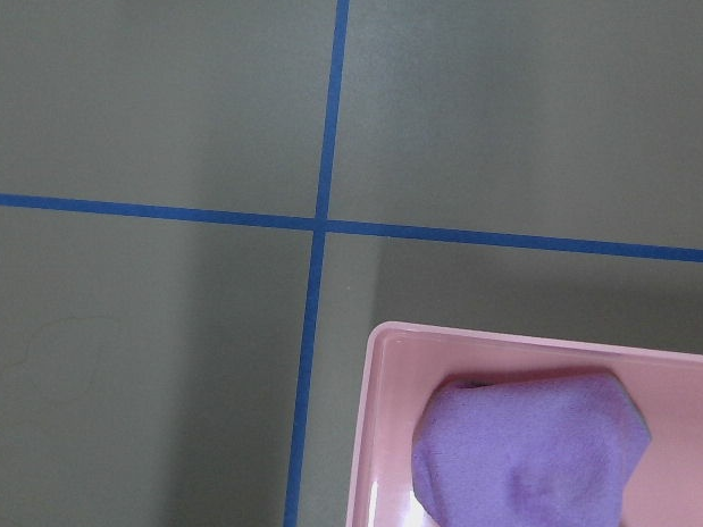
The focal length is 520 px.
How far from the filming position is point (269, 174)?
0.431 m

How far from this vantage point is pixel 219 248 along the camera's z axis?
428 millimetres

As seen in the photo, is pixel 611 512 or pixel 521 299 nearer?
pixel 611 512

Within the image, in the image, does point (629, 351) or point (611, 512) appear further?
point (611, 512)

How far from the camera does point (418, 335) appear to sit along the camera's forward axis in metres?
0.404

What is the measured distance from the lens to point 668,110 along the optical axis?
0.418 meters

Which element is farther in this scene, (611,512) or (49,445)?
(49,445)

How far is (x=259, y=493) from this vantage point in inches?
16.07

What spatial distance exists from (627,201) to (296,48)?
295mm

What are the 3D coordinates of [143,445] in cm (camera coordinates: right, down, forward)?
(-16.5, 14.5, 41.7)

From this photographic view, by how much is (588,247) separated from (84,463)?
1.426 feet

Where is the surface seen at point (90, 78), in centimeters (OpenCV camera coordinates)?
(-22.4, -15.8, 44.8)

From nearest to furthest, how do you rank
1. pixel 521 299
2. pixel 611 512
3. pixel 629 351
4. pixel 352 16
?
pixel 629 351, pixel 611 512, pixel 521 299, pixel 352 16

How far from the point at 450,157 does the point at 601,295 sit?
0.525ft

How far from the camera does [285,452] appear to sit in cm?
41.0

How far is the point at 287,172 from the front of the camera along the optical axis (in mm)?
431

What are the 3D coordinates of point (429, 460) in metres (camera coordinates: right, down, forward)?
(0.055, 0.140, 0.373)

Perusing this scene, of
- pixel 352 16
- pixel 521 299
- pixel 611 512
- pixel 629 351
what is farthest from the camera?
pixel 352 16

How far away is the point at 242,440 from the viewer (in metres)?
0.413

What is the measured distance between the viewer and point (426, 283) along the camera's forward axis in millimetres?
416

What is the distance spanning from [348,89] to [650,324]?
0.302 m

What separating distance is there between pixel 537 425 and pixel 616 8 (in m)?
0.340
